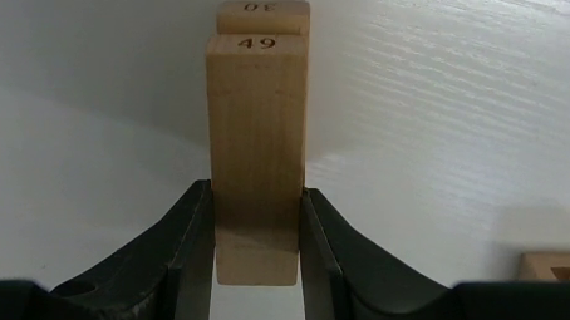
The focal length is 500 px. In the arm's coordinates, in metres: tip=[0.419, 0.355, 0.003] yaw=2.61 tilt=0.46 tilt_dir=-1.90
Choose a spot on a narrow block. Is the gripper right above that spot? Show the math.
Narrow block: at (239, 16)
Spot straight below the gripper: (254, 195)
Offset right in the image ≈ -0.004 m
Offset up in the image ≈ 0.054 m
Image right, in the arm's axes = (cos(yaw), sin(yaw)) = (cos(2.61), sin(2.61)) = (-0.862, 0.507)
Image up, in the arm's axes = (-sin(yaw), cos(yaw)) = (-0.507, -0.862)
Move = offset right × image right + offset up × image up = -0.004 × (-0.862, 0.507) + 0.054 × (-0.507, -0.862) = (-0.024, -0.049) m
New position = tip + move = (0.419, 0.355) + (-0.024, -0.049) = (0.395, 0.306) m
Length of the move = √((-0.024)² + (-0.049)²) = 0.055 m
Lined up (within 0.02 m)? 0.055 ≥ 0.02, so no
